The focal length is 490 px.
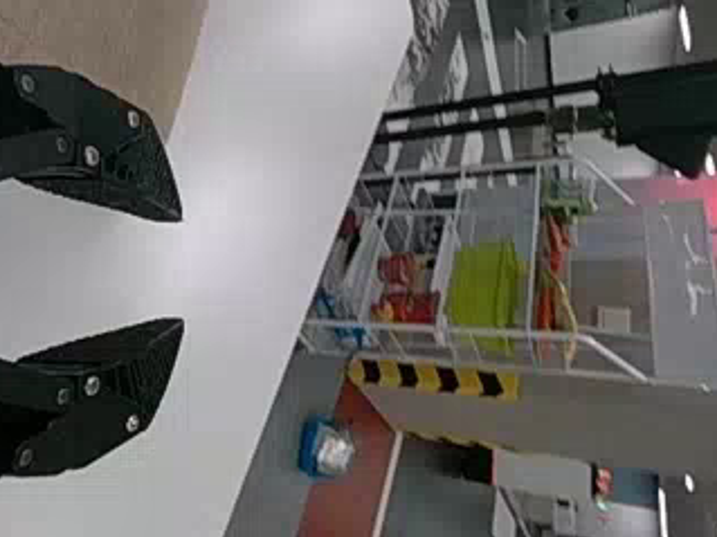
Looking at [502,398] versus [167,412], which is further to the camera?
[502,398]

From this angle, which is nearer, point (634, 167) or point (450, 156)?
point (450, 156)

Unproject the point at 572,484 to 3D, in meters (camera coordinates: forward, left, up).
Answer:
(3.855, -1.682, -1.704)

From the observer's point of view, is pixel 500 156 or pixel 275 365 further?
pixel 500 156

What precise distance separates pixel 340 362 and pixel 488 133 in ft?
12.420

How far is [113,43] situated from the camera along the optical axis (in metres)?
0.313

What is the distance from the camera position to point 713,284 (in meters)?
1.558

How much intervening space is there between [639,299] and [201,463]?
6.879 feet

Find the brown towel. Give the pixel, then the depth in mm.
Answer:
(93, 39), 304 mm

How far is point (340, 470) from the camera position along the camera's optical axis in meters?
2.045

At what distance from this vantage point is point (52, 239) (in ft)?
0.966

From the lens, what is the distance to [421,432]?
9.177ft

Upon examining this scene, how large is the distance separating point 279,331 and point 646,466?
2457mm

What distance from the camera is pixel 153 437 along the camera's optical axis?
1.190ft

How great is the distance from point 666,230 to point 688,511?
7.406 m

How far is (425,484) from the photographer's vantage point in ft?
11.166

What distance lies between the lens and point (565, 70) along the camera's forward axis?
6894mm

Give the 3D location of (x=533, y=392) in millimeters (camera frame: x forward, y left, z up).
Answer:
(2018, -721, -510)
